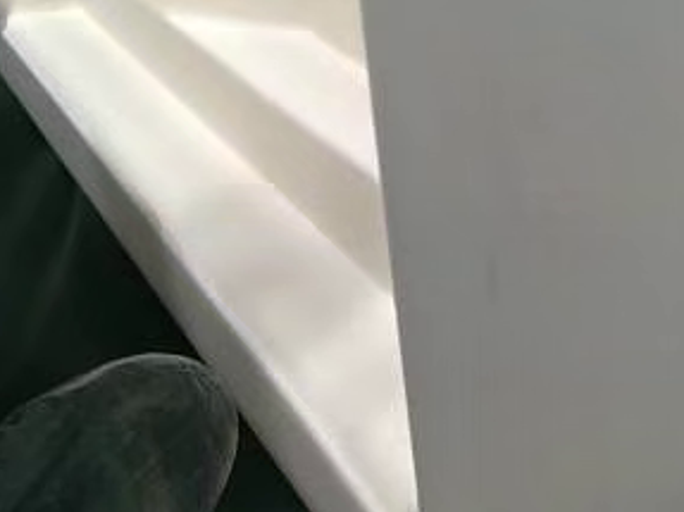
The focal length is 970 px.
**Question:** At what distance from the camera does the surface at <463, 25> appear, in cm? Digits only.
**Answer:** 6.6

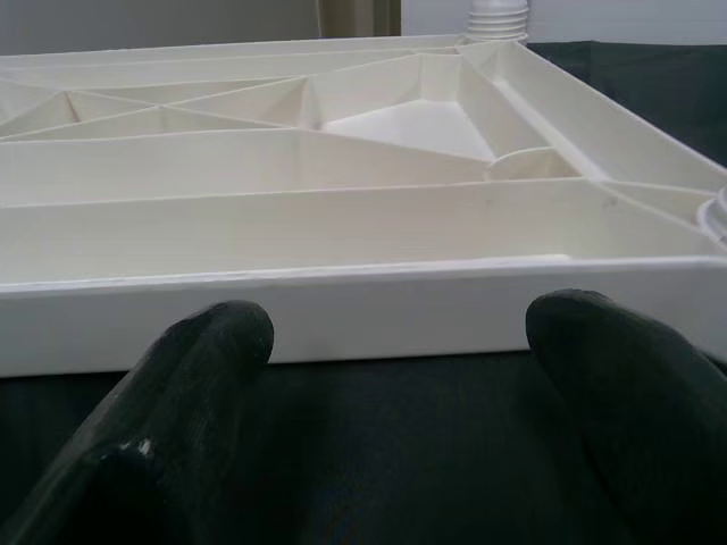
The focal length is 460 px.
**Question:** At what distance from the camera does the surface at <295, 525> appear, in cm? Digits only.
**Answer:** 10.5

